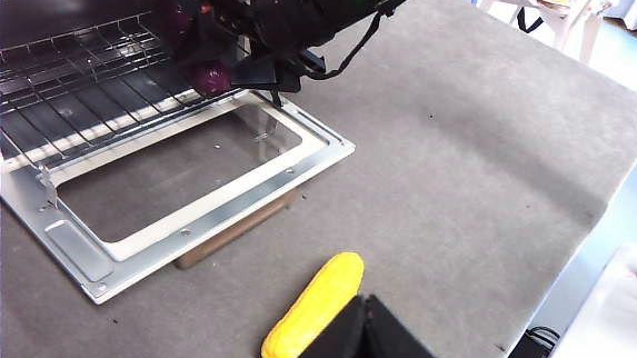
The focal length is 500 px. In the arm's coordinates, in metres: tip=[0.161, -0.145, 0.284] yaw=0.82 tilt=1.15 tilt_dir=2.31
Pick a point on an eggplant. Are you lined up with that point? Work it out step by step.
Eggplant: at (212, 77)
Spot straight below the gripper: below the image
Error right in the image ≈ -0.122 m
Error up in the image ≈ 0.384 m
Image right, in the arm's axes = (cos(yaw), sin(yaw)) = (cos(0.82), sin(0.82)) = (0.682, 0.731)
Image up, in the arm's axes = (-sin(yaw), cos(yaw)) = (-0.731, 0.682)
Move = error right × image right + error up × image up = -0.122 × (0.682, 0.731) + 0.384 × (-0.731, 0.682) = (-0.364, 0.173) m
Target = tip + move = (0.161, -0.145) + (-0.364, 0.173) = (-0.203, 0.028) m
Distance to move = √((-0.364)² + 0.173²) = 0.403 m
Lined up (within 0.02 m)? 0.403 ≥ 0.02, so no
